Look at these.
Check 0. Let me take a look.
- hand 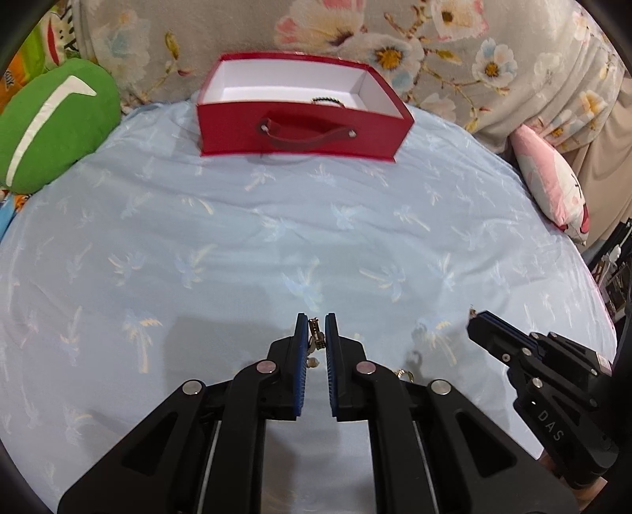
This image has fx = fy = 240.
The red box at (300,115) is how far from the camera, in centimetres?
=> 29.3 centimetres
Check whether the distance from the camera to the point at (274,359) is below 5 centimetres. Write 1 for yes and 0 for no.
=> 0
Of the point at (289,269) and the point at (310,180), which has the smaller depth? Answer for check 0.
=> the point at (289,269)
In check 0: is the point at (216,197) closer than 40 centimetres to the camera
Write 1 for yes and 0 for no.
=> 1
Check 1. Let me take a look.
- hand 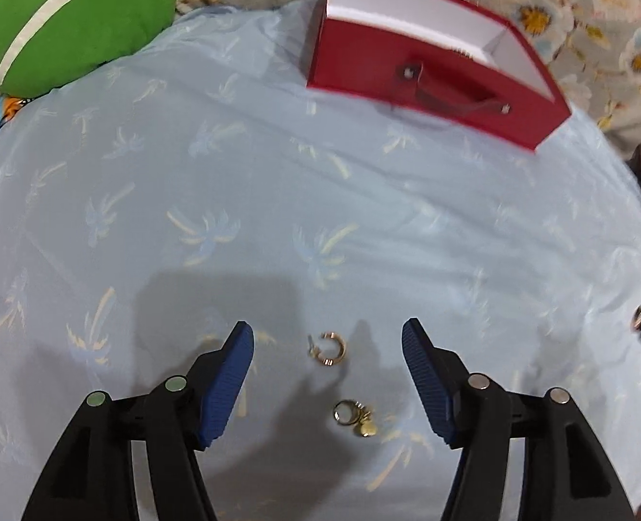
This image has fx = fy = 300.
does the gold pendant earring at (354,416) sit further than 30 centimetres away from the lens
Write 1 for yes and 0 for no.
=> 0
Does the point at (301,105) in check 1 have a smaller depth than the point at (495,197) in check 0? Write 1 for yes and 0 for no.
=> 1
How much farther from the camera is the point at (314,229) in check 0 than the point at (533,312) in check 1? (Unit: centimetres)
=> 7.0 centimetres
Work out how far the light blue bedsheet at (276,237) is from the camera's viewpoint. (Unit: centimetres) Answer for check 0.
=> 24.2 centimetres
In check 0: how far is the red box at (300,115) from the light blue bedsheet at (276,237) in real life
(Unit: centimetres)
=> 18.2 centimetres
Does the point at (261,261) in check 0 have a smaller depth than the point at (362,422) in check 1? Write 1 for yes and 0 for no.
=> 0
